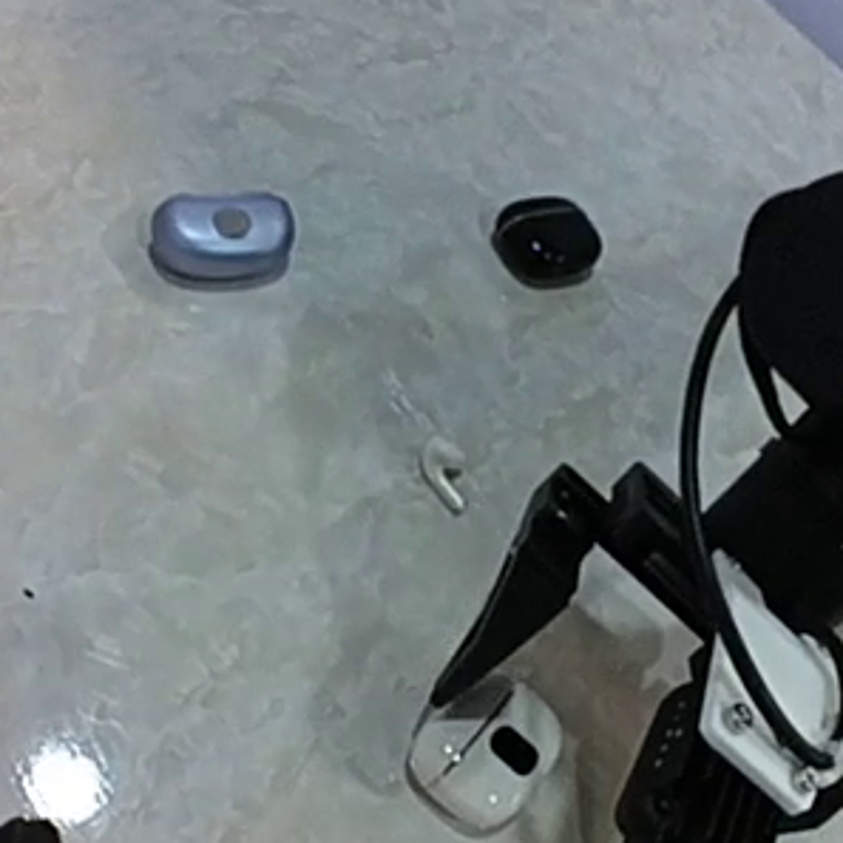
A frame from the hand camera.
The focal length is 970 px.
need width of the black rounded case located at (546, 242)
Give it in mm. Roughly is fine. Answer: 57 millimetres
Work out which of the small white stemmed earbud and the black rounded case located at (546, 242) is closer to the camera. Answer: the small white stemmed earbud
What distance separates the silvery-grey rounded case located at (222, 237) from the camera? Give it in mm. Roughly is fine. Answer: 394 millimetres
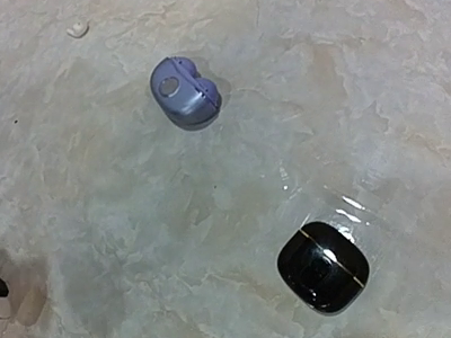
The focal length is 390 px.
need width of the blue-grey case located at (186, 92)
Give it in mm. Roughly is fine. Answer: 39 millimetres
Work out which of the black case located at (324, 267) and the blue-grey case located at (186, 92) is closer to the camera. Answer: the black case
